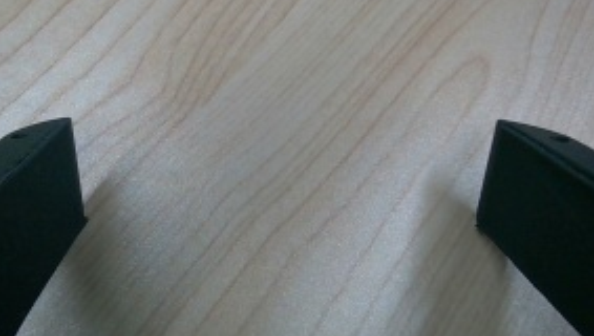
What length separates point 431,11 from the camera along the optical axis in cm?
12.5

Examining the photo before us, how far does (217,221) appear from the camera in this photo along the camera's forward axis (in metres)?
0.098

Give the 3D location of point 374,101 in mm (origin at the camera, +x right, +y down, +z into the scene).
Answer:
(19, -16, 113)

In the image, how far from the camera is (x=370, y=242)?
100mm

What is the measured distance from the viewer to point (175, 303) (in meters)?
0.091

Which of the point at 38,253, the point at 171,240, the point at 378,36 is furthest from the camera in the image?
the point at 378,36

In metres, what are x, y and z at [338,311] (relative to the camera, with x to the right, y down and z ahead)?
(0.008, 0.029, 0.095)

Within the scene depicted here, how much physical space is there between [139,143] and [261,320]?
47 millimetres

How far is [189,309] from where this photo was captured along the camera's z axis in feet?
0.299

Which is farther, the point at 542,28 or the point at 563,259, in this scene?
the point at 542,28

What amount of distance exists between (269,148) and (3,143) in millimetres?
55

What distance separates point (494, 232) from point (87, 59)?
0.334 feet

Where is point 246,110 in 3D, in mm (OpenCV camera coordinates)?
(-12, -14, 109)

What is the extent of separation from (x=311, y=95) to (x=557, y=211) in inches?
2.22

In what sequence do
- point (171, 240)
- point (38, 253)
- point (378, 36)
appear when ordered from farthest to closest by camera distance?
point (378, 36)
point (171, 240)
point (38, 253)

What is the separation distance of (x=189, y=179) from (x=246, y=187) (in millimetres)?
13

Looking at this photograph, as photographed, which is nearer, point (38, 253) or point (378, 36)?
point (38, 253)

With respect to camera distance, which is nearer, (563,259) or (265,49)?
(563,259)

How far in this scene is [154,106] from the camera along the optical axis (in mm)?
107

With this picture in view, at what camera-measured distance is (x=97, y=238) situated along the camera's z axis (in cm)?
9.4

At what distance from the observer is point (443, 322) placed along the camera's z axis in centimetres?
9.6

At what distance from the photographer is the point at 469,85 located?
0.386ft

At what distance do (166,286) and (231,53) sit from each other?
5.9 centimetres
